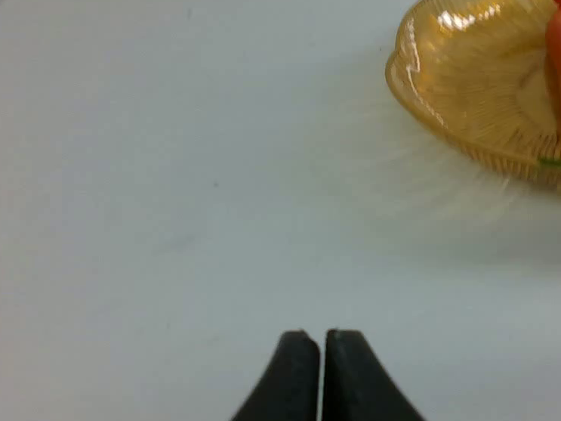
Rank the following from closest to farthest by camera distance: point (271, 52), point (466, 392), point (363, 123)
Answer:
point (466, 392) < point (363, 123) < point (271, 52)

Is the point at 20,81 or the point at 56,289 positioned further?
the point at 20,81

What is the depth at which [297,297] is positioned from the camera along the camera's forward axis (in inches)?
11.22

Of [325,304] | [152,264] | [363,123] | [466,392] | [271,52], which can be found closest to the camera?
[466,392]

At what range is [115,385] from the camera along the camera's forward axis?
0.884 ft

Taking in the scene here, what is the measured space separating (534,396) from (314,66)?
0.249m

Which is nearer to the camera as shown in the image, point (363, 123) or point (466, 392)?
point (466, 392)

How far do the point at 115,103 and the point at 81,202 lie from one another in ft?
0.305

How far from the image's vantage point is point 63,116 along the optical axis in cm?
43.3

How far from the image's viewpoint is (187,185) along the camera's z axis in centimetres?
35.6

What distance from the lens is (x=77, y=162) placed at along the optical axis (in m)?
0.393

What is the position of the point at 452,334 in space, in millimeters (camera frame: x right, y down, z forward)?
(66, 47, 257)

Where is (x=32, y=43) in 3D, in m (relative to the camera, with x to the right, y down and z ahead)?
(-0.184, -0.124, 0.517)

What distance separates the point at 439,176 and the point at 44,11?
38.1cm

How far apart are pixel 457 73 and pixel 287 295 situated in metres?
0.182

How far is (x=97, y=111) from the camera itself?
1.409 ft

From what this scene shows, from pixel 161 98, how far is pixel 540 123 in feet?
0.733

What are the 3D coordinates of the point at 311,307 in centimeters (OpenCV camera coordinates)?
(1.3, 4.0, 27.9)

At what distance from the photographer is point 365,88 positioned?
39.2 cm

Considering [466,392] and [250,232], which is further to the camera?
[250,232]

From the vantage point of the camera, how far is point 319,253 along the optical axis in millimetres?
301

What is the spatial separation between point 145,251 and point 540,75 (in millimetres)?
238

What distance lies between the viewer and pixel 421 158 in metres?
0.337
